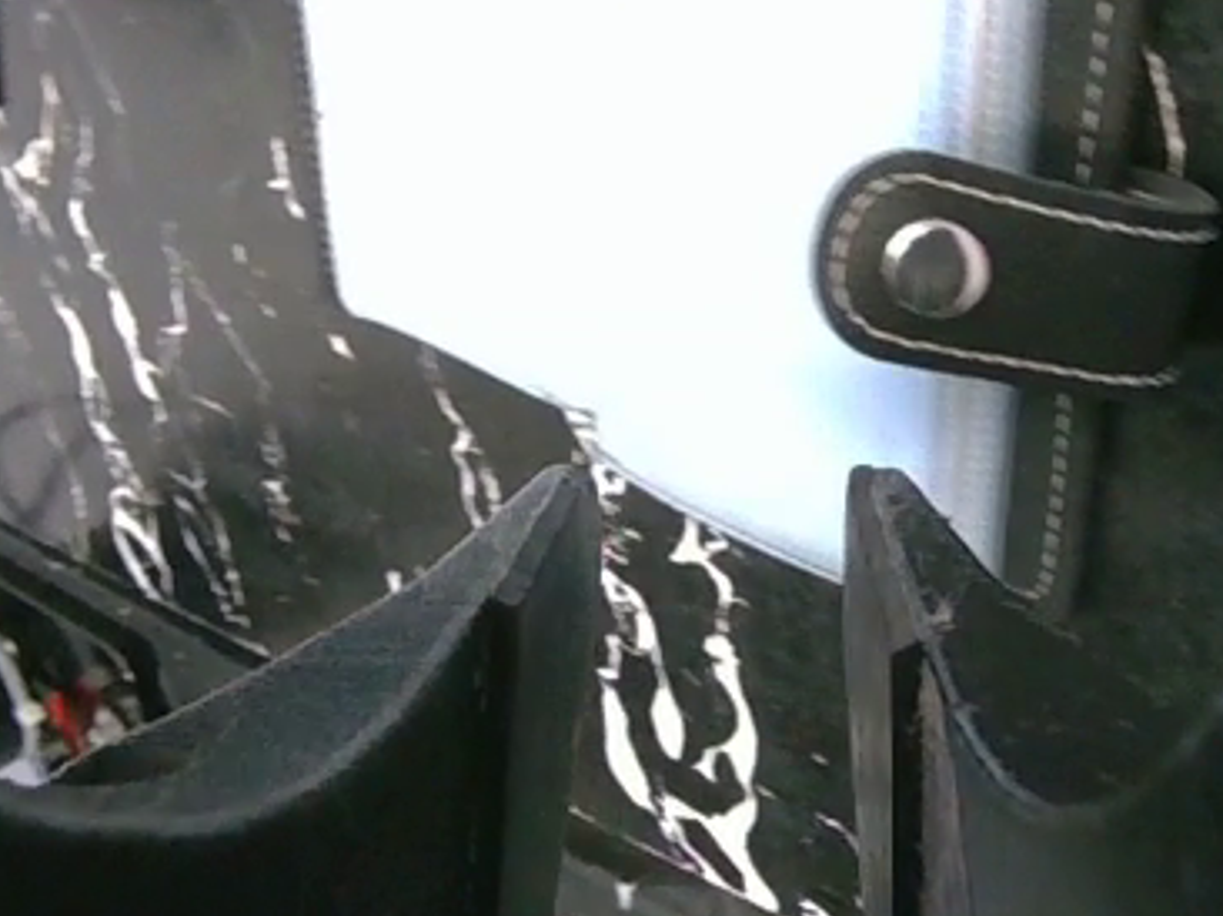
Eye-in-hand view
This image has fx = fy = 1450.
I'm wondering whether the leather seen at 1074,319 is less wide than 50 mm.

Yes

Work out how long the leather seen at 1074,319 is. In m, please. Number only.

0.040

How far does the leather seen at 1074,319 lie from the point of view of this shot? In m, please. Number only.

0.148

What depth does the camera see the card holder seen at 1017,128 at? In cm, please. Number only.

16.1

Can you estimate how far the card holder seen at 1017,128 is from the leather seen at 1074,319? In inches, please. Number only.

1.0

